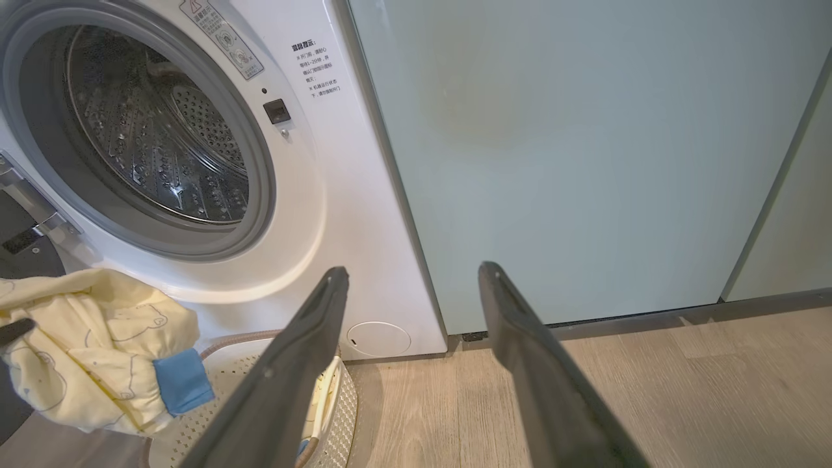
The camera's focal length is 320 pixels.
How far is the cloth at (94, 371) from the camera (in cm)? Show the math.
Actual size: about 15.5 cm
Edge pixels: (91, 429), (102, 269)
Size in the image = sqrt((102 - 91)^2 + (429 - 269)^2) = 160 px
Depth = focal length * actual size / size in the image = 320 * 15.5 / 160 = 31.0 cm
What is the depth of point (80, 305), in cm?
29.1
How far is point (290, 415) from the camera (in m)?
0.064
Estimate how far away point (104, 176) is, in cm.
45.6
